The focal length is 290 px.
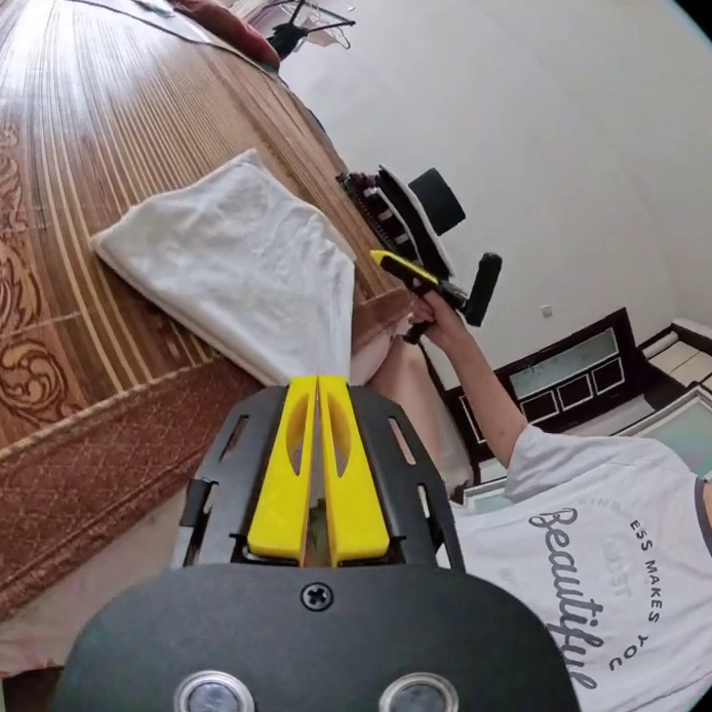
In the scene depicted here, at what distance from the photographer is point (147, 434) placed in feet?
0.586

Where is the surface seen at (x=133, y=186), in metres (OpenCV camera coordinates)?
(-0.241, -0.200, 0.235)

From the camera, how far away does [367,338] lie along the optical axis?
638mm

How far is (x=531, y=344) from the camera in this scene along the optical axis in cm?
320.2

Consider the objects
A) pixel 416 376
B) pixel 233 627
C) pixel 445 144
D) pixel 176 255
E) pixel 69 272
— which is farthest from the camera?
pixel 445 144

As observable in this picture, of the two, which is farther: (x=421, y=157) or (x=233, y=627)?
(x=421, y=157)

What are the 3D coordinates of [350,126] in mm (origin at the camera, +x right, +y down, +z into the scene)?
(27, -2923, 3086)

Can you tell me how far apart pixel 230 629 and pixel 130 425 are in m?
0.198

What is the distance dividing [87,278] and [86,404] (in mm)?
114

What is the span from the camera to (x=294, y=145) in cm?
82.8

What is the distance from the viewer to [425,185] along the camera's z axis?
8.143 feet

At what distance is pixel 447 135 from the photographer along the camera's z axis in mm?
2758

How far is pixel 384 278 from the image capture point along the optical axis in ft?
2.726

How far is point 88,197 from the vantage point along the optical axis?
179 millimetres

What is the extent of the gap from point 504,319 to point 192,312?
11.750 ft

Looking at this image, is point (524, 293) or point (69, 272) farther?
point (524, 293)

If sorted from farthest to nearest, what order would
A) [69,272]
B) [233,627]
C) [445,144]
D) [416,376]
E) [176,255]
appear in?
1. [445,144]
2. [416,376]
3. [176,255]
4. [69,272]
5. [233,627]

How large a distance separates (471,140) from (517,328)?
7.296 ft

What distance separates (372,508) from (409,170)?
12.442 feet

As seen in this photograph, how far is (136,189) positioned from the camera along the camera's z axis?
9.39 inches

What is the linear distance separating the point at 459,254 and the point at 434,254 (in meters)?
2.423

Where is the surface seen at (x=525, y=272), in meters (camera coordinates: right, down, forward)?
(1.943, -0.958, 2.974)
